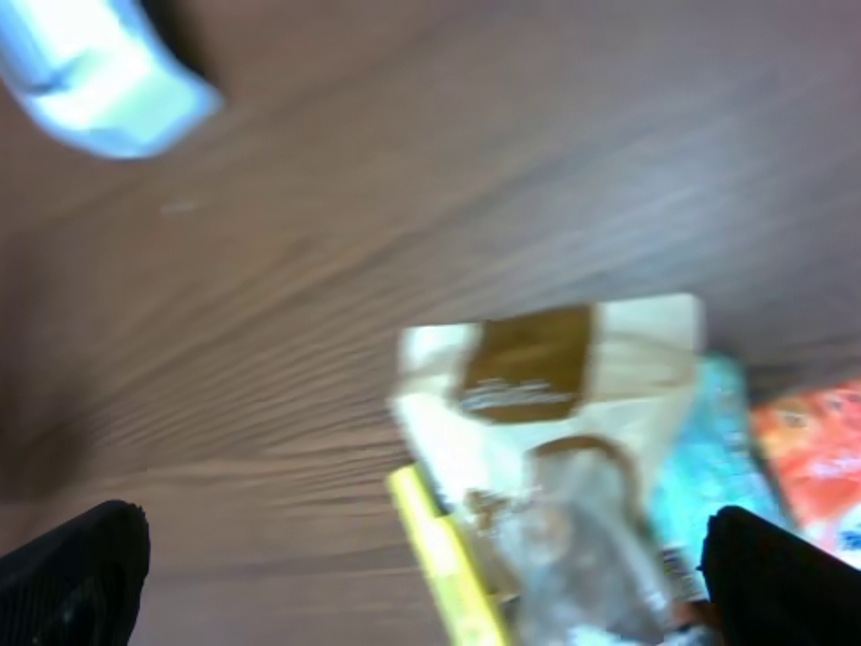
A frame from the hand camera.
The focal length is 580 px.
Could you estimate how far the snack packet located at column 826, row 431 is from the camera, in cm?
23.7 cm
Which way is the snack packet located at column 826, row 431 from the gripper, left or right?
right
